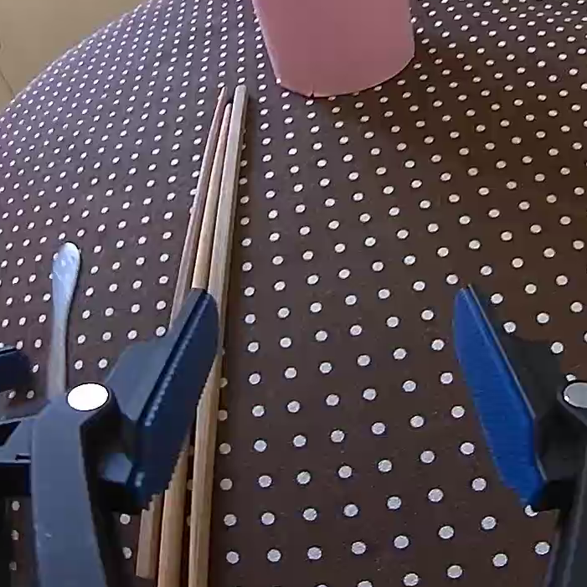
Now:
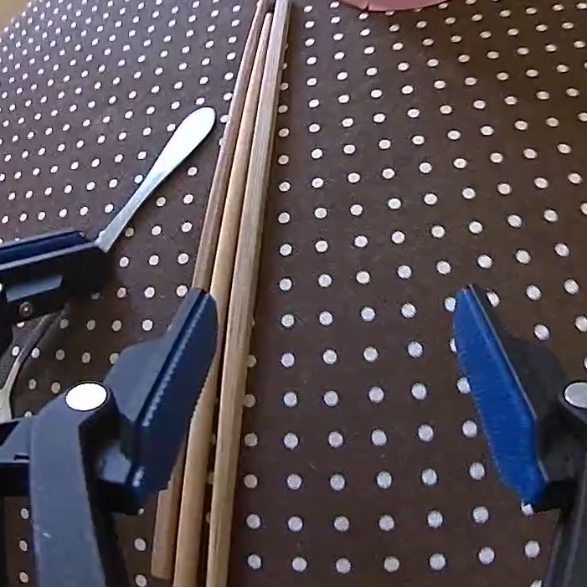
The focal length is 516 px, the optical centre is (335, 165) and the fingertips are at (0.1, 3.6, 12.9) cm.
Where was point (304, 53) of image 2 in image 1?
[260, 135]
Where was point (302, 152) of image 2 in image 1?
[261, 214]
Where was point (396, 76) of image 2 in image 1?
[339, 148]
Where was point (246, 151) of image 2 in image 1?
[213, 215]
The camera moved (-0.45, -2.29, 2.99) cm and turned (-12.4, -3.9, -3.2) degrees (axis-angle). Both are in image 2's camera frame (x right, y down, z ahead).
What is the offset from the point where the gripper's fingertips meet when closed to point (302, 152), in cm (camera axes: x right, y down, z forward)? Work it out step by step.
Same point in image 1: (261, 214)
Lens distortion: small
Without the rotation = (261, 214) rotated by (12.4, 3.9, 3.2) degrees = (297, 99)
Shift in y = 99 − 152 = -53 px
Pixels from centre = 99 − 165 = -66 px
Depth = (focal length × move down − pixels from centre × move ahead) / shift = (516 × (-2.29) − (-66) × 2.99) / (-53) = (-1181.64 − (-197.34)) / (-53) = -984.3 / (-53) = 18.6 cm
Right of the camera = (x − centre x) × depth / focal length = (302 − 335) × 18.6 / 516 = -1.2 cm
Down from the camera = (y − centre y) × depth / focal length = (152 − 165) × 18.6 / 516 = -0.5 cm
From the fingertips = (right, down, depth) − fingertips = (-1.2, -0.5, 18.6) − (0.1, 3.6, 12.9) = (-1.3, -4.1, 5.7) cm
Is that point where the fingertips would close? no
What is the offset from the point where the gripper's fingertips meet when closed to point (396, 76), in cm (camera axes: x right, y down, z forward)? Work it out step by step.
Same point in image 1: (339, 148)
Lens distortion: small
Without the rotation = (339, 148) rotated by (12.4, 3.9, 3.2) degrees = (379, 35)
Shift in y = 35 − 76 = -41 px
Pixels from centre = 35 − 165 = -130 px
Depth = (focal length × move down − pixels from centre × move ahead) / shift = (516 × (-2.29) − (-130) × 2.99) / (-41) = (-1181.64 − (-388.7)) / (-41) = -792.94 / (-41) = 19.3 cm
Right of the camera = (x − centre x) × depth / focal length = (396 − 335) × 19.3 / 516 = 2.3 cm
Down from the camera = (y − centre y) × depth / focal length = (76 − 165) × 19.3 / 516 = -3.3 cm
From the fingertips = (right, down, depth) − fingertips = (2.3, -3.3, 19.3) − (0.1, 3.6, 12.9) = (2.2, -6.9, 6.4) cm
Is that point where the fingertips would close? no
